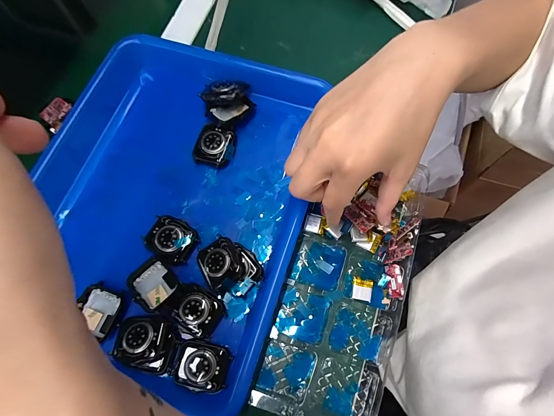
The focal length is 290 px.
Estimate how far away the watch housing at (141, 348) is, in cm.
23.4
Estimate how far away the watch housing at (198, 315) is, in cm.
24.7
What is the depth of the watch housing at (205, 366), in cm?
23.5
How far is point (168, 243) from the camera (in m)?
0.259
